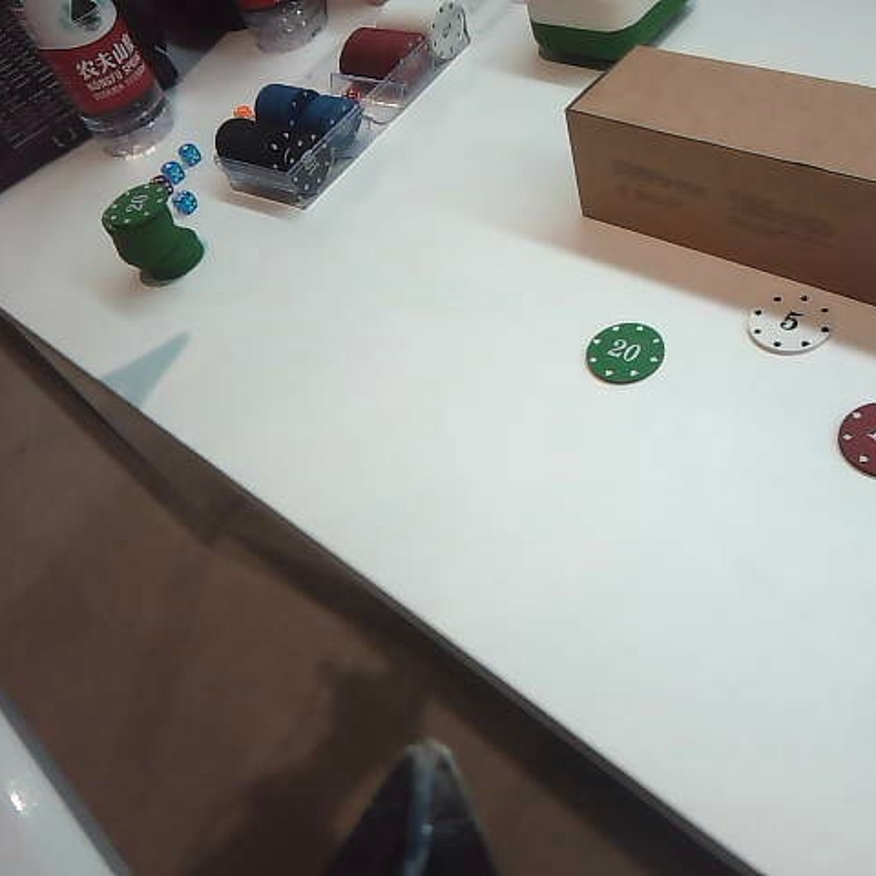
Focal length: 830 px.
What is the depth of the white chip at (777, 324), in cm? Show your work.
True size ≈ 3.7 cm
Edge pixels: (748, 327), (830, 320)
Size in the image = √((830 - 748)² + (327 - 320)²) = 82 px
Depth = focal length × true size / size in the image = 830 × 3.7 / 82 = 37.5 cm
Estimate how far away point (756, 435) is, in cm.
36.7
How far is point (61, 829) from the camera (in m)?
0.297
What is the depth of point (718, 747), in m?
0.293
